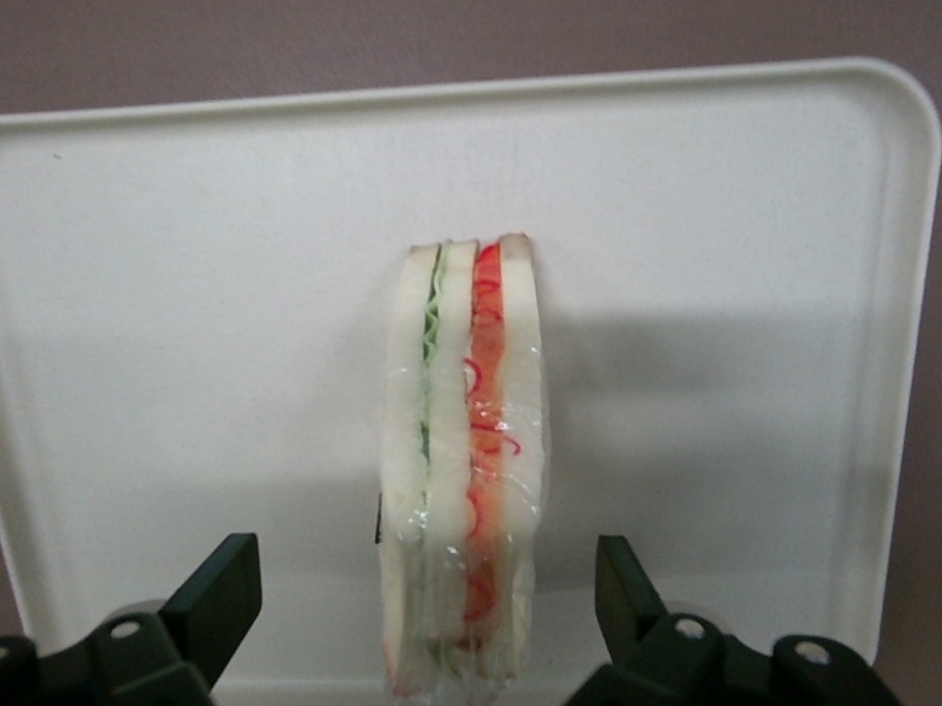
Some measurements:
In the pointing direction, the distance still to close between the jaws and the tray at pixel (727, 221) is 2.7 inches.
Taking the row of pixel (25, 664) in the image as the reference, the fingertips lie above it.
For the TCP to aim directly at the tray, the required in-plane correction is 4.3 inches right and 3.8 inches up.
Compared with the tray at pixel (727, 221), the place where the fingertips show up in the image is lower.
